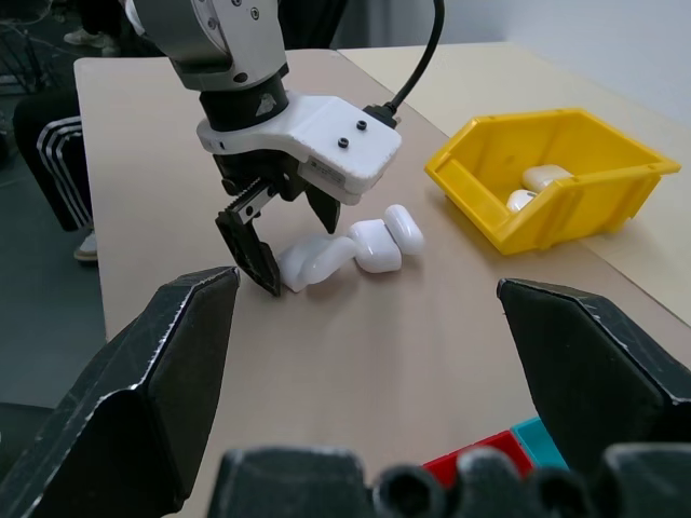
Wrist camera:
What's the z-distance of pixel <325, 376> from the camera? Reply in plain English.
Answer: Looking through the camera, pixel <325, 376> is about 24.9 cm away.
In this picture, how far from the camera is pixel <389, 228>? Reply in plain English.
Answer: The estimated depth of pixel <389, 228> from the camera is 33.0 cm.
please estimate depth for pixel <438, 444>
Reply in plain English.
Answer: Looking through the camera, pixel <438, 444> is about 22.4 cm away.
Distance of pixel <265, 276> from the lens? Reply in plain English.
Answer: In this image, the depth of pixel <265, 276> is roughly 27.7 cm.
